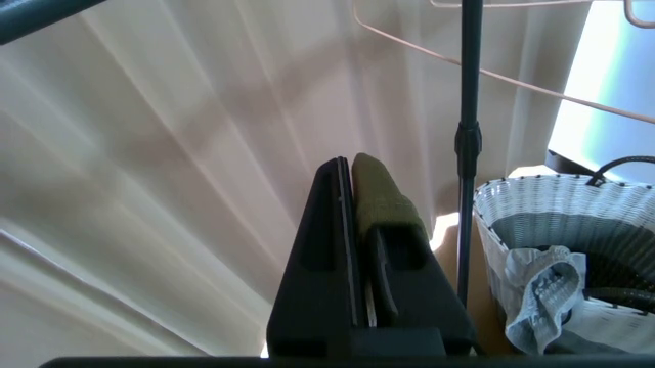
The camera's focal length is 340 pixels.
Prompt: Find the distance between the point at (638, 39) and the camera. (Unit: inches)
Response: Close to 33 inches.

Prompt: I'd like to know how much farther the point at (486, 278) is than the point at (148, 170) from where the camera is. (Unit: inches)
Response: 20 inches more distance.

Prompt: Would you say the point at (444, 166) or the point at (329, 120) is farther from the camera?
Response: The more distant is the point at (444, 166).

Prompt: please estimate depth for the point at (177, 141)
(Unit: inches)
Response: Approximately 22 inches.

Prompt: How far off is the point at (513, 128) from whoever took this picture? (Unit: inches)
Response: Estimated at 42 inches.

